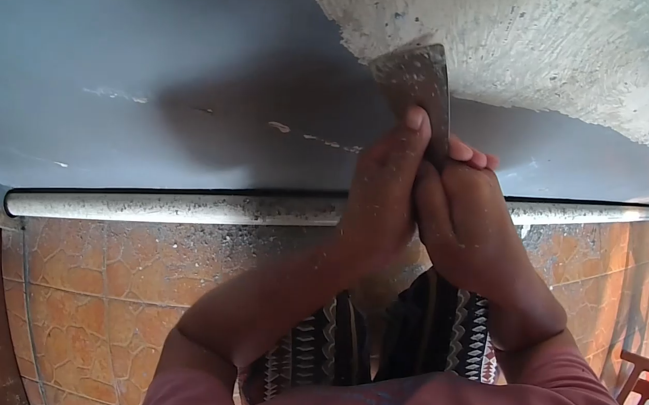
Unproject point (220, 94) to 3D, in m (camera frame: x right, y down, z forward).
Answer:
(-0.086, -0.089, 0.244)

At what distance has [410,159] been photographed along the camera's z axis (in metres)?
0.200

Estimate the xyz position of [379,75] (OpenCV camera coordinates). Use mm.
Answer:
(38, -88, 206)

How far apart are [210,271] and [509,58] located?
25.31 inches

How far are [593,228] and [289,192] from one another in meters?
0.984

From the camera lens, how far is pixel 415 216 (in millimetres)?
209

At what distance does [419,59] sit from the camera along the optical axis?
17.8cm

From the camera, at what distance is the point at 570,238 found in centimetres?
76.3

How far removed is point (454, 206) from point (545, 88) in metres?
0.147

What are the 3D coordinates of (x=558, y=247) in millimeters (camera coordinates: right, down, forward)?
(694, 136, 755)

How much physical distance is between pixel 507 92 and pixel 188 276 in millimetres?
654

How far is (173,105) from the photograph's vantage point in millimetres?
253

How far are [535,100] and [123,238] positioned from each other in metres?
0.775

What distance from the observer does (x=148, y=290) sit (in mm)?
608

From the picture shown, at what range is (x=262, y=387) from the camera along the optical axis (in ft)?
1.042

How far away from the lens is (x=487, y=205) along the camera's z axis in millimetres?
182

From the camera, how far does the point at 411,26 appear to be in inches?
6.47
